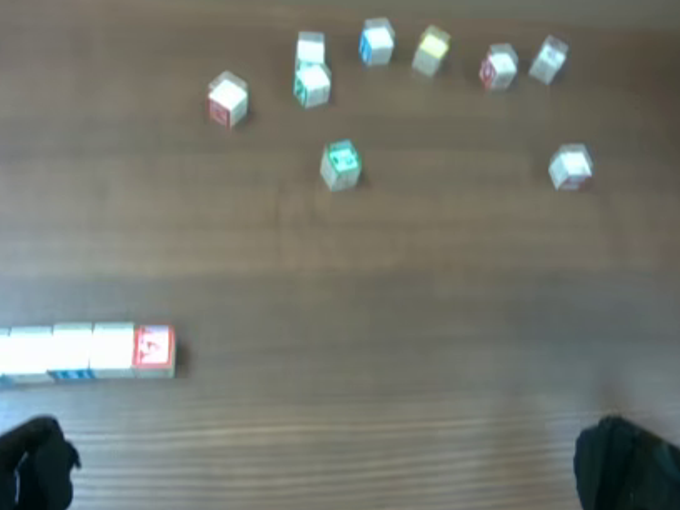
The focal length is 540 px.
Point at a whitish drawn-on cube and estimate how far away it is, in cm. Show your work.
Location: (340, 160)
Edges: (333, 143), (347, 187)
Size in the image = sqrt((347 - 333)**2 + (187 - 143)**2) = 46 px
Actual size ~ 4.7 cm
Depth = focal length * actual size / size in the image = 540 * 4.7 / 46 = 55.2 cm
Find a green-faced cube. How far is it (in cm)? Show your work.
Location: (434, 49)
Edges: (420, 72), (441, 31)
Size in the image = sqrt((441 - 420)**2 + (72 - 31)**2) = 46 px
Actual size ~ 5.4 cm
Depth = focal length * actual size / size in the image = 540 * 5.4 / 46 = 63.4 cm
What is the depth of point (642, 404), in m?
0.501
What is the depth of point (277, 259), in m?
0.509
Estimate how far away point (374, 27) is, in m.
0.637
